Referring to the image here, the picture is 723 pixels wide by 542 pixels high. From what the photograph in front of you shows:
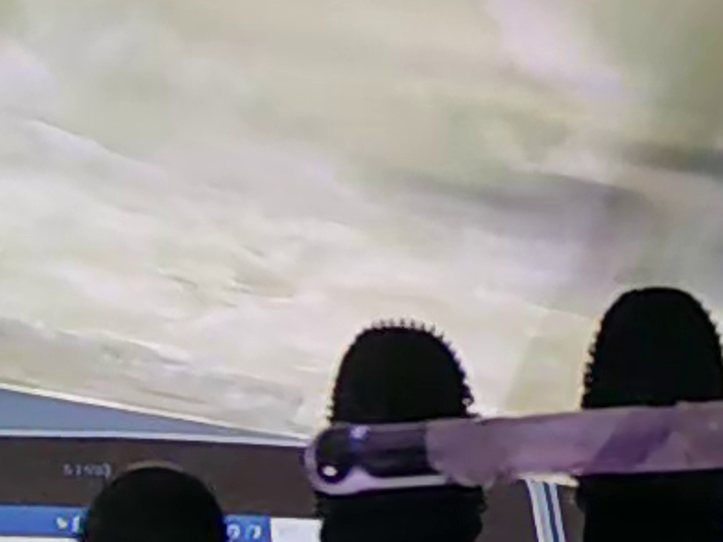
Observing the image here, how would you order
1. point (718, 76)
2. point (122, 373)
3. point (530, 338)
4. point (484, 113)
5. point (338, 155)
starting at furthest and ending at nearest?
1. point (122, 373)
2. point (530, 338)
3. point (338, 155)
4. point (484, 113)
5. point (718, 76)

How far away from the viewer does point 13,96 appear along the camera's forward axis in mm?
182

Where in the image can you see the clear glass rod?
(622, 439)

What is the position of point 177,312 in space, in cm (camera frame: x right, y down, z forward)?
(-4.3, 1.1, 27.0)

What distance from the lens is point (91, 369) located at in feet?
1.145

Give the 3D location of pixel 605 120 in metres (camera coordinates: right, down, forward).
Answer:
(0.035, -0.021, 0.143)

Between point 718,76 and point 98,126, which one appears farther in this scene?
point 98,126

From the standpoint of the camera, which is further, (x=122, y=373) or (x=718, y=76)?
(x=122, y=373)

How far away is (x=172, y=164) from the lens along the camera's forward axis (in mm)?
192

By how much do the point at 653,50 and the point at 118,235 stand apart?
13.4cm

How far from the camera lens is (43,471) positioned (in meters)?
0.480

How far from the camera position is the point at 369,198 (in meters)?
0.185

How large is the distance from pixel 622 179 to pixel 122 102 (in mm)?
78

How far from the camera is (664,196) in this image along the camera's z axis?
157 millimetres

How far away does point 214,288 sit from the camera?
249mm

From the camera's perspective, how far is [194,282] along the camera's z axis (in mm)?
246

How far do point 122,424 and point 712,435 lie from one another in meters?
0.415

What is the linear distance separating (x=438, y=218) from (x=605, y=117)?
4.8 centimetres
